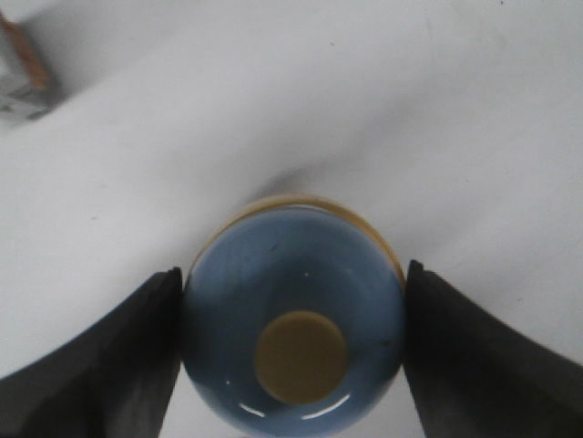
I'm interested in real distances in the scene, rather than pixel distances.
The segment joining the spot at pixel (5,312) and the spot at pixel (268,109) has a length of 5.3 inches.
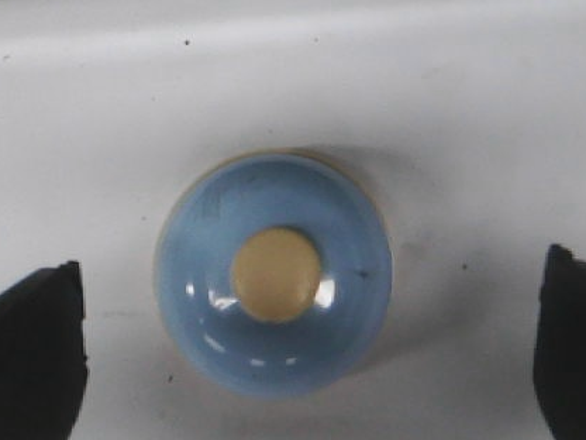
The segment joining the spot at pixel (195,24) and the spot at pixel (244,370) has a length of 4.0 inches.
